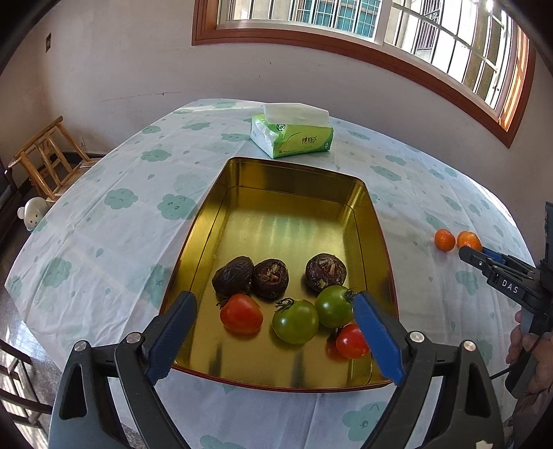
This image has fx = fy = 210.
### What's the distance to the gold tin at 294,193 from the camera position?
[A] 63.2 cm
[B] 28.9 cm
B

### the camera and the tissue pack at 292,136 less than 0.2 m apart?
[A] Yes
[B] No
B

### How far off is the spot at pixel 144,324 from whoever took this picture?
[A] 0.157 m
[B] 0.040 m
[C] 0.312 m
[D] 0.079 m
A

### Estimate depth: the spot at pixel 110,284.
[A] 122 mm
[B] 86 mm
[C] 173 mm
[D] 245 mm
C

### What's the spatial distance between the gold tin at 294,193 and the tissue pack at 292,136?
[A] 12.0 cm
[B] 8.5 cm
A

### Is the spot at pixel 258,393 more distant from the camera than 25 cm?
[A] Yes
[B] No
B

